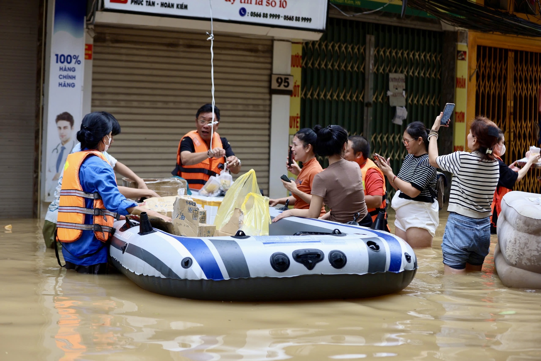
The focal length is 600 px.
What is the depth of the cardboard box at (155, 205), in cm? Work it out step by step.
Edges: (138, 203), (172, 211)
Actual size: about 28.8 cm
Size in the image = sqrt((172 - 138)^2 + (211 - 203)^2) = 35 px
Depth = focal length * actual size / size in the image = 600 * 28.8 / 35 = 493.7 cm
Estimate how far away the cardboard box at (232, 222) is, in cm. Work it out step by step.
Edges: (240, 208), (215, 236)
Actual size: about 28.2 cm
Size in the image = sqrt((240 - 215)^2 + (236 - 208)^2) = 38 px
Depth = focal length * actual size / size in the image = 600 * 28.2 / 38 = 445.3 cm
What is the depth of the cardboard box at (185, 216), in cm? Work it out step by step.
Edges: (185, 198), (185, 236)
Actual size: about 27.7 cm
Size in the image = 236 - 198 = 38 px
Depth = focal length * actual size / size in the image = 600 * 27.7 / 38 = 437.4 cm
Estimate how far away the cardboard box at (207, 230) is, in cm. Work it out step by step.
Edges: (198, 229), (215, 229)
Actual size: about 12.8 cm
Size in the image = 215 - 198 = 17 px
Depth = focal length * actual size / size in the image = 600 * 12.8 / 17 = 451.8 cm
